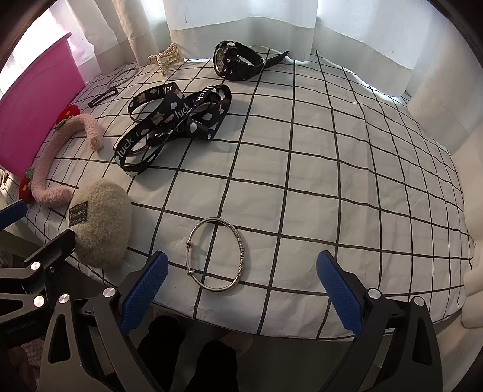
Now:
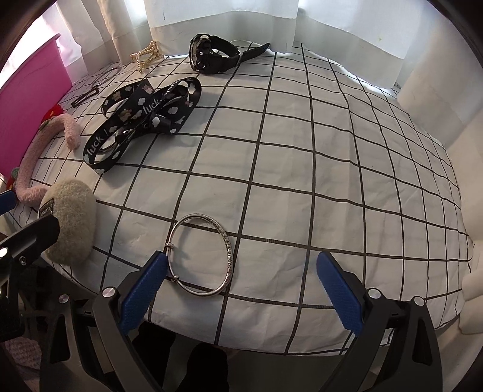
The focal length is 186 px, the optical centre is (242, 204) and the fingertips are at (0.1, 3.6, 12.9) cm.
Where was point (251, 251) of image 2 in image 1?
[289, 248]
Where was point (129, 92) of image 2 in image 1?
[155, 94]
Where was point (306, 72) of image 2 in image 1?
[324, 81]
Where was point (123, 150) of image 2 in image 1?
[157, 153]
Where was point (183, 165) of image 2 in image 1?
[222, 171]
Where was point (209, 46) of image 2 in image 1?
[235, 54]
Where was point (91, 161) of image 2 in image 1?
[122, 163]
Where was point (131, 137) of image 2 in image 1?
[166, 140]
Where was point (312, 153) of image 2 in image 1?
[337, 162]
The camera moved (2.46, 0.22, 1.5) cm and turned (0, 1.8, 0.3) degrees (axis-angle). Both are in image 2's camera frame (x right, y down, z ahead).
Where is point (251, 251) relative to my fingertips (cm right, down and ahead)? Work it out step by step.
Match in image 1: (289, 248)
Lens distortion: too large to triangulate
Depth ~ 11.5 cm
Right of the camera = (x - centre x) * depth / focal length = (251 - 242) * 11.5 / 186 = 0.6 cm
Down from the camera = (y - centre y) * depth / focal length = (251 - 204) * 11.5 / 186 = 2.9 cm
From the fingertips = (right, down, depth) - fingertips = (0.6, 2.9, 11.5) - (0.1, 3.6, 12.9) = (0.5, -0.7, -1.4) cm
Would closing now pinch that exact spot? maybe
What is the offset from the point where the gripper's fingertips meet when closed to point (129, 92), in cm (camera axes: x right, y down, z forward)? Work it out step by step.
Match in image 1: (155, 94)
Lens distortion: too large to triangulate
Depth ~ 18.1 cm
Right of the camera ~ -15.1 cm
Down from the camera ~ -15.1 cm
From the fingertips = (right, down, depth) - fingertips = (-15.1, -15.1, 18.1) - (0.1, 3.6, 12.9) = (-15.2, -18.7, 5.2) cm
Would closing now pinch that exact spot? no
